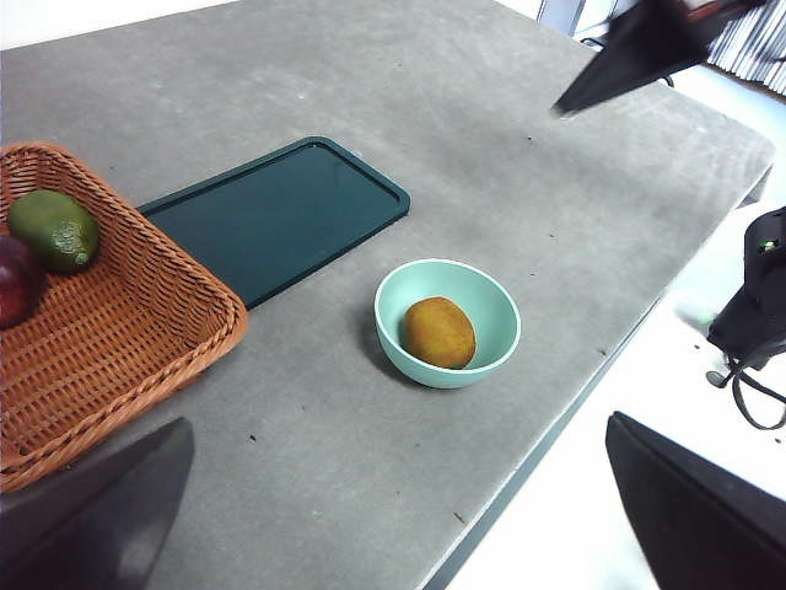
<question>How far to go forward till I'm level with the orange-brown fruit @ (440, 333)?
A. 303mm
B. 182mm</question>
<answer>A</answer>
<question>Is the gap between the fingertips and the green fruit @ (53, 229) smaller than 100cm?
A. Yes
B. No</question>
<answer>A</answer>
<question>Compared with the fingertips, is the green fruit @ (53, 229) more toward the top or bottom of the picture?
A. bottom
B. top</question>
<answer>B</answer>
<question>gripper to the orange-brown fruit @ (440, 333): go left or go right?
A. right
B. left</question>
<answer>A</answer>
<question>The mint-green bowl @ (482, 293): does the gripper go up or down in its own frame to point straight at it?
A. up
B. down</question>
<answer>B</answer>
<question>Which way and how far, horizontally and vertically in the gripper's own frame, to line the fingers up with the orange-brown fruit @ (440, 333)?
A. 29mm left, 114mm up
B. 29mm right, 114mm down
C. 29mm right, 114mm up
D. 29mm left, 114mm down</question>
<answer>B</answer>
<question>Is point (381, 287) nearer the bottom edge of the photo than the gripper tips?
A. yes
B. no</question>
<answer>B</answer>
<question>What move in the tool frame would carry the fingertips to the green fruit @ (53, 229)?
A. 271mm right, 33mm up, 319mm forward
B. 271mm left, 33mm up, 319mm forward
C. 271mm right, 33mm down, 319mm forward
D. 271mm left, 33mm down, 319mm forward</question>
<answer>D</answer>
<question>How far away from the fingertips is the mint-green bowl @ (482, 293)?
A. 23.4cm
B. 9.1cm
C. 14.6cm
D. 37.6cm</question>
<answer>D</answer>
